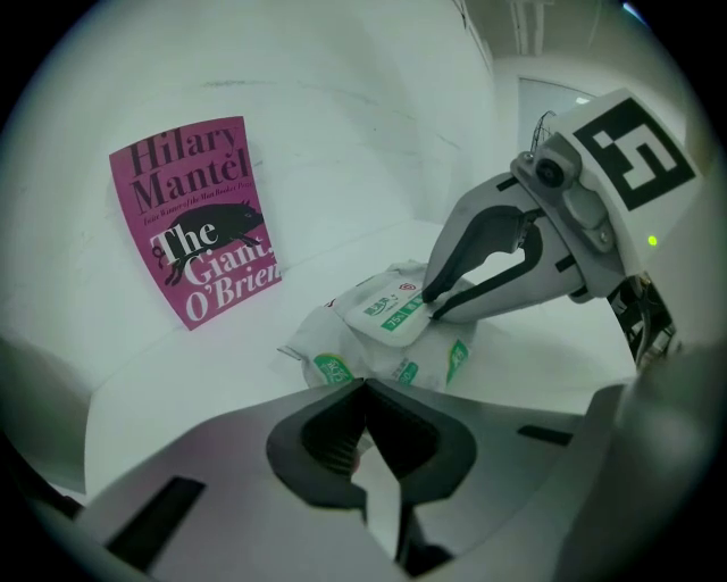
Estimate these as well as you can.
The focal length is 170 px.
Which one is more distant from the lens: point (x=370, y=229) or point (x=453, y=318)? Point (x=370, y=229).
I want to know how far the wet wipes pack @ (x=361, y=344) is from the camera. Round it. Roughly 0.13 m.
Checking: how far is the wet wipes pack @ (x=361, y=344) from point (x=284, y=233)? Round it. Roughly 0.24 m.
At what distance from the camera does point (x=492, y=198) appear? Round it. Roughly 0.09 m.
Depth reading at point (x=383, y=377)? Round it. Roughly 0.12 m.
I wonder if point (x=411, y=374) is further away from the camera than point (x=435, y=397). Yes.
Camera-to-point (x=284, y=233) range? Round it. Roughly 0.27 m.
